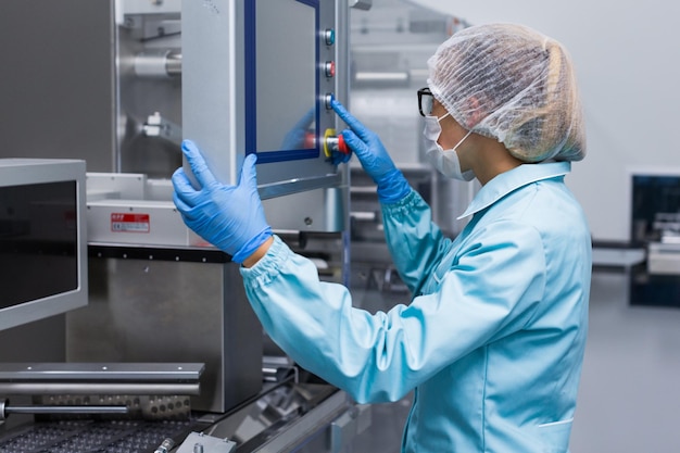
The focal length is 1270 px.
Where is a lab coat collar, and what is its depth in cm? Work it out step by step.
Location: (514, 183)
Edge pixels: (458, 217), (570, 162)
Size in pixels = sqrt((570 - 458)^2 + (217 - 162)^2) = 125 px
True size ≈ 19.4 cm
Distance from the camera = focal length * true size / size in pixels = 1270 * 19.4 / 125 = 197.1 cm
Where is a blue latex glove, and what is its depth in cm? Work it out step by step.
Location: (222, 206)
Edge pixels: (181, 143), (257, 247)
Size in pixels = sqrt((257 - 181)^2 + (247 - 143)^2) = 129 px
True size ≈ 18.0 cm
Distance from the camera = focal length * true size / size in pixels = 1270 * 18.0 / 129 = 177.2 cm
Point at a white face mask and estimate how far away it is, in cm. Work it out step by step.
Location: (442, 154)
Edge pixels: (425, 117), (463, 180)
Size in pixels = sqrt((463 - 425)^2 + (180 - 117)^2) = 74 px
True size ≈ 11.7 cm
Distance from the camera = focal length * true size / size in pixels = 1270 * 11.7 / 74 = 200.8 cm
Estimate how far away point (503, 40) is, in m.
1.944
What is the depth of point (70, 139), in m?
2.469
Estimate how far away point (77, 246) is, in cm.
220.5
